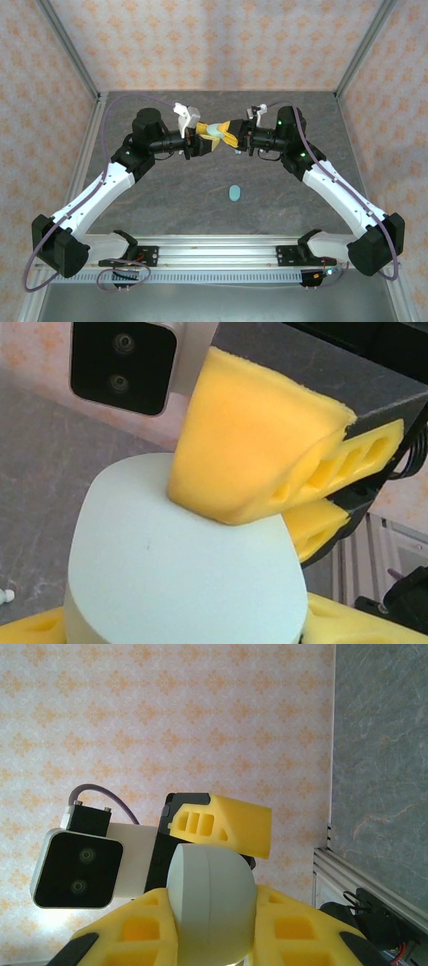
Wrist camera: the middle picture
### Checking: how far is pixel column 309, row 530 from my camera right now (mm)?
Somewhere near 123 millimeters.

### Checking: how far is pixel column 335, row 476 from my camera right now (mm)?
Somewhere near 106 millimeters.

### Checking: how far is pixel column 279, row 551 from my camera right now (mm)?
Somewhere near 80 millimeters.

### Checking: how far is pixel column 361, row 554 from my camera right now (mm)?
Somewhere near 700 millimeters.

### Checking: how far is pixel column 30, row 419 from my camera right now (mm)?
Somewhere near 692 millimeters.

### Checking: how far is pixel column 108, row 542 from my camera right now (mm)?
Somewhere near 71 millimeters.

